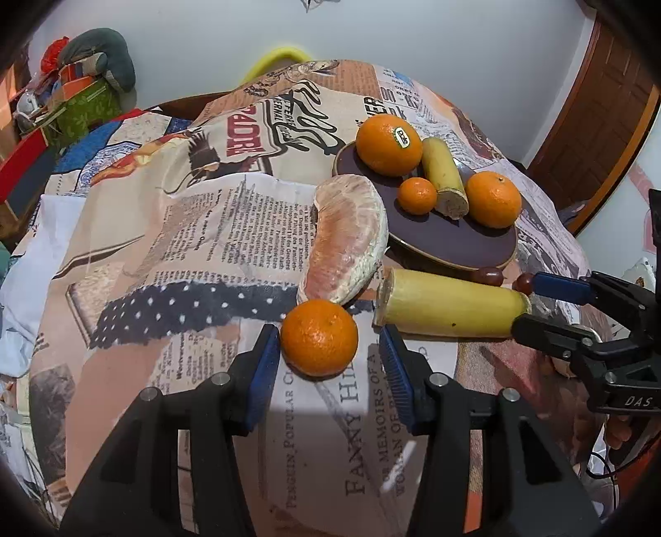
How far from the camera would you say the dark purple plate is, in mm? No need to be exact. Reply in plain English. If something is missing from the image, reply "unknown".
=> In camera coordinates, the dark purple plate has a depth of 192 mm.
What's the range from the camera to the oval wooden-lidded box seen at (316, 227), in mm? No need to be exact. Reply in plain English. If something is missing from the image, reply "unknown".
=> unknown
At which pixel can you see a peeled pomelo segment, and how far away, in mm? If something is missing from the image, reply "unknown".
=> (347, 243), 144 mm
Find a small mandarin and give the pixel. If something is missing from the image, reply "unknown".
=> (417, 195)
